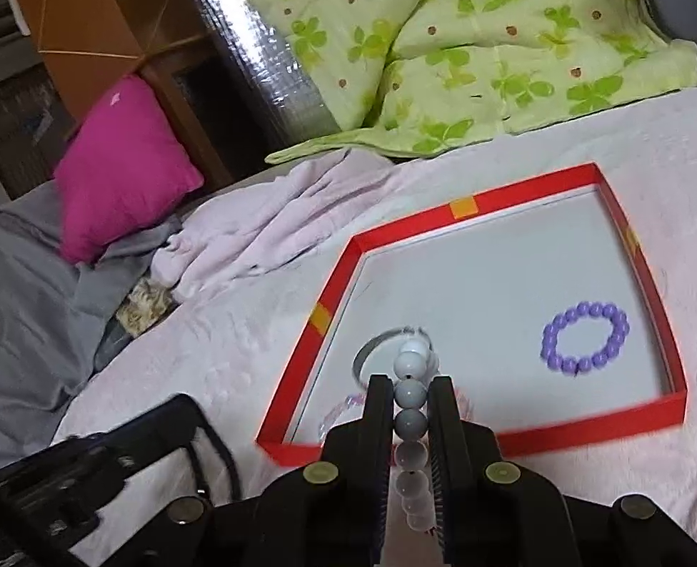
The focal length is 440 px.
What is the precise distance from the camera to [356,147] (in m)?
0.72

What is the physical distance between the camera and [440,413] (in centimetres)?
10.0

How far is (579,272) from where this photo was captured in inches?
11.36

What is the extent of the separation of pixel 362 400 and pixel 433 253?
0.17m

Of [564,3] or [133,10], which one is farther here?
[133,10]

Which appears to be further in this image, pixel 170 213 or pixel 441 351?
pixel 170 213

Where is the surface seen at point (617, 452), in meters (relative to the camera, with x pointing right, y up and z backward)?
(0.133, -0.088, -0.180)

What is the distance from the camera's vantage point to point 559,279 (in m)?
0.29

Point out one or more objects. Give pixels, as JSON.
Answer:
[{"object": "grey sheet", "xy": [3, 291]}]

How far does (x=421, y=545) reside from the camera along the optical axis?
0.20 meters

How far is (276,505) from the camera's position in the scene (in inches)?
2.81

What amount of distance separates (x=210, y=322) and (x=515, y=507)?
0.56 m

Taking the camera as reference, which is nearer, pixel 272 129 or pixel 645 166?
pixel 645 166

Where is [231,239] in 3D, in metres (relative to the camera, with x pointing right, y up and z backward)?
(-0.186, 0.069, -0.677)

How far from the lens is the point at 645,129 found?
41.0 centimetres

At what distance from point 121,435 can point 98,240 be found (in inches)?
32.66

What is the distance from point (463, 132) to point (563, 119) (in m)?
0.16

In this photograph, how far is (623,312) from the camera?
9.24 inches
